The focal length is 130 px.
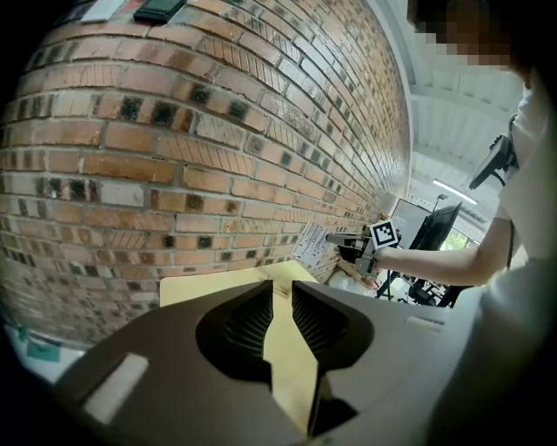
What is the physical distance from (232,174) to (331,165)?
0.414 meters

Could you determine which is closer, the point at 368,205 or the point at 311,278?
the point at 311,278

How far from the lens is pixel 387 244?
0.904 feet

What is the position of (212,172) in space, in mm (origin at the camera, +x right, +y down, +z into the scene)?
(-161, -114, 286)

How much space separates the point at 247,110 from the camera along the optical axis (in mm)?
256

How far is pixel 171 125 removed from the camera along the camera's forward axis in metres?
0.187

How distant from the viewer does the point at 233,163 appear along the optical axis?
0.305 m

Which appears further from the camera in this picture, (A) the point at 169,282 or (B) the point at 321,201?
(B) the point at 321,201

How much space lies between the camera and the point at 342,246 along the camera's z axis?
1.156 ft

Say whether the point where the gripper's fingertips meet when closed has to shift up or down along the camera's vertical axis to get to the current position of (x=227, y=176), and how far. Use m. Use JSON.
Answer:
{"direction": "up", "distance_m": 0.163}

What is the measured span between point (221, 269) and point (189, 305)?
0.437 m

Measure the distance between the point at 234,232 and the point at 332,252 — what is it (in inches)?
35.28

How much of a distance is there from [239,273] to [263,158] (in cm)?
41.9

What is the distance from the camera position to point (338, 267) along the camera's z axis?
1.280 metres

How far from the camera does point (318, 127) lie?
391mm

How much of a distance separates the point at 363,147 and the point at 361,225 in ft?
2.743

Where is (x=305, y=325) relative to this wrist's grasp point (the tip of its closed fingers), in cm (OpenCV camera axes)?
(1.1, 2.6, -2.8)

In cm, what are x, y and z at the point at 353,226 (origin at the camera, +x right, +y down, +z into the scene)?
(65.0, 6.7, 106.7)

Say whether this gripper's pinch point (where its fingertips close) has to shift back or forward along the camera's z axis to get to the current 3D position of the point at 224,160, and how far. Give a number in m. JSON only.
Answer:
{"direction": "forward", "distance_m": 0.180}

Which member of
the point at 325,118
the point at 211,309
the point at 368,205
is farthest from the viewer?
the point at 368,205

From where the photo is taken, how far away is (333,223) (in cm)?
78.5

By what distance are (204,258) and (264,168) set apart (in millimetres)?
335

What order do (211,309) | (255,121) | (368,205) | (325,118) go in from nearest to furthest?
(211,309) → (255,121) → (325,118) → (368,205)

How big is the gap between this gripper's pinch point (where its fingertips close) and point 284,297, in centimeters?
40.6

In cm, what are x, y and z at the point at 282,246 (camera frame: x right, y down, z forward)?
(1.1, 12.1, 58.3)

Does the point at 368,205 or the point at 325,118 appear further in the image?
the point at 368,205

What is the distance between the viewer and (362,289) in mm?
1097
